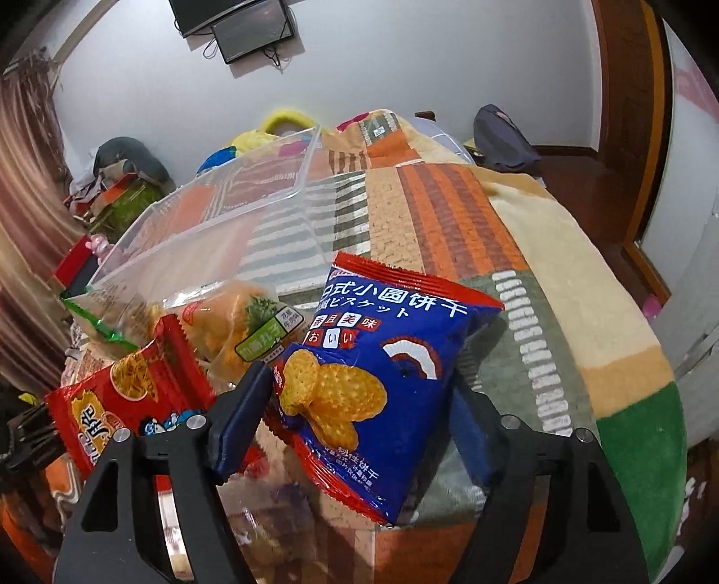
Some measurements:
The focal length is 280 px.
Tell me how far into the scene the bin at pixel (252, 207) sits, measured from the camera. Roughly 14.3 centimeters.
Estimate the distance between the camera and the blue biscuit bag at pixel (382, 359). I'd say 9.3 centimeters.
Find the distance between the spot at pixel (479, 78) and the camera. Roughly 104.7 centimeters.
the spot at pixel (290, 318) vs the spot at pixel (228, 393), which is further away I think the spot at pixel (290, 318).
